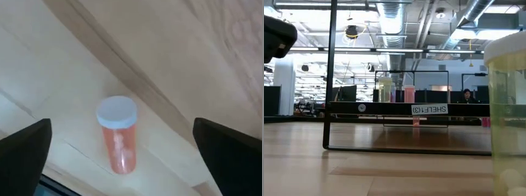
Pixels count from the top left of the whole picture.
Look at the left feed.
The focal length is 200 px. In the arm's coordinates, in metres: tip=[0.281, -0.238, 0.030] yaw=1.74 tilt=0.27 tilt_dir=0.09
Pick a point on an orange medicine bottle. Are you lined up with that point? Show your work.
Orange medicine bottle: pixel (120, 146)
Spot straight below the gripper: (121, 105)
Error right in the picture ≈ 0.000 m
Error up in the picture ≈ -0.030 m
Picture right, in the arm's axes = (cos(yaw), sin(yaw)) = (cos(1.74), sin(1.74)) = (-0.168, 0.986)
Picture up, in the arm's axes = (-sin(yaw), cos(yaw)) = (-0.986, -0.168)
Move = error right · picture right + error up · picture up = 0.000 · (-0.168, 0.986) + (-0.030) · (-0.986, -0.168) = (0.030, 0.005) m
Goal = tip + move = (0.281, -0.238) + (0.030, 0.005) = (0.311, -0.233) m
Distance to move = √(0.030² + 0.005²) = 0.030 m
Lined up (within 0.02 m)? 0.030 ≥ 0.02, so no
